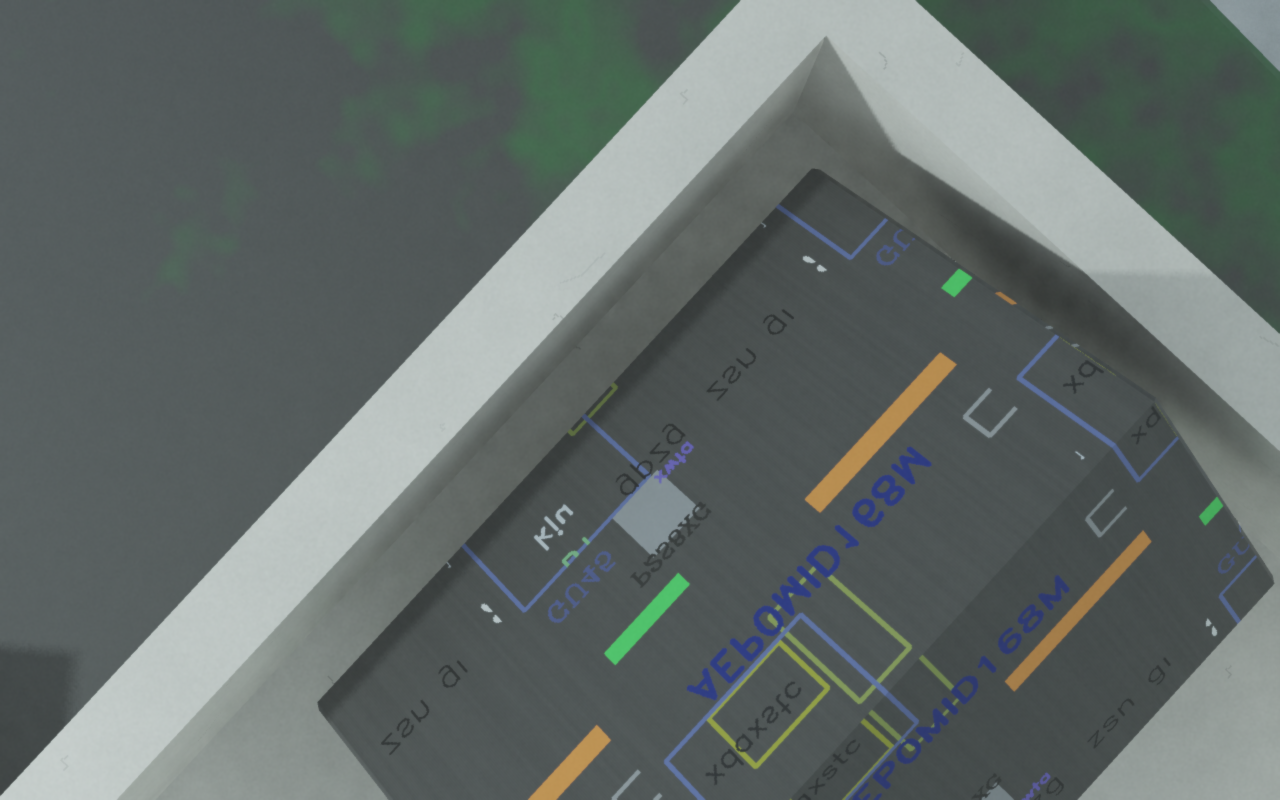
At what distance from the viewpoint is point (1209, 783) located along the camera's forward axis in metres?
0.41

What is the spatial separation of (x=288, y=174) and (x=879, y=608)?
0.16 metres

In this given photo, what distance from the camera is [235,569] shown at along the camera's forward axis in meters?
0.34

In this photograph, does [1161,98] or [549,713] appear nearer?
[549,713]

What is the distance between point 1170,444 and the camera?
12.66 inches

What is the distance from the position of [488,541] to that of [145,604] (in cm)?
8.7

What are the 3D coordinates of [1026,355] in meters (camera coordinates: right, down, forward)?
(0.058, -0.007, 0.329)

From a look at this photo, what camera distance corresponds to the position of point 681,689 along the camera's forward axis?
33.0cm

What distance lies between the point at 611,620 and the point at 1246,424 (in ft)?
0.34

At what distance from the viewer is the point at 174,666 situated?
1.117 feet

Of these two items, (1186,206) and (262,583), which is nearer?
(262,583)

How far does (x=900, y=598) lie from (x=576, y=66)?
0.478 ft

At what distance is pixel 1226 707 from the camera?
0.41 meters

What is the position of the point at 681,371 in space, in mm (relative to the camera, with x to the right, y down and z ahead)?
(7, -5, 361)

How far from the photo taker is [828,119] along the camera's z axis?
39.7cm

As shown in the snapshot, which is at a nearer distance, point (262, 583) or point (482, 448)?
point (262, 583)

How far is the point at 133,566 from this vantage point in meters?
0.42

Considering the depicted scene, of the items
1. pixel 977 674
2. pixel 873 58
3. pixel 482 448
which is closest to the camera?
pixel 977 674

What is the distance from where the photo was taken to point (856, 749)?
0.32m

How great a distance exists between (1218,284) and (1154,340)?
0.51 inches

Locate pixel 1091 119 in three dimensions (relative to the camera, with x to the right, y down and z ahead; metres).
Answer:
(0.086, -0.054, 0.419)

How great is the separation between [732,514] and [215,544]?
0.397 ft

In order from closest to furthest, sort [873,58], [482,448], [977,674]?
[977,674]
[873,58]
[482,448]
